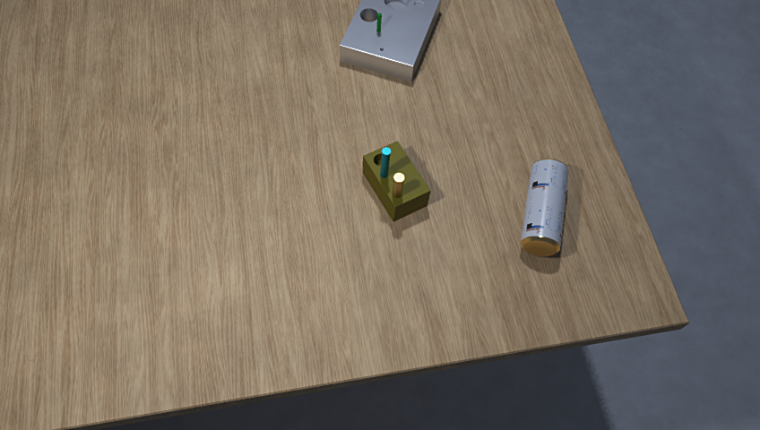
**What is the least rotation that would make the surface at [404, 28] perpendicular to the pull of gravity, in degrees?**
0°

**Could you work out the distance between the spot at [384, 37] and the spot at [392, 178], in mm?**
266mm

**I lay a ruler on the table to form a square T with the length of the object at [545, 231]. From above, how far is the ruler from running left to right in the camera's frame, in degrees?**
8°

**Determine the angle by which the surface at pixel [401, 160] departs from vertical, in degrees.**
90°

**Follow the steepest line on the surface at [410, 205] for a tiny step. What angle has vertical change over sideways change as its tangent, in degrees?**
90°

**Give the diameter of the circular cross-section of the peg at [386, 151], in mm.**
11mm

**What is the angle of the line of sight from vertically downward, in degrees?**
28°

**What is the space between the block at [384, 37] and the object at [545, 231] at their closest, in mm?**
240mm

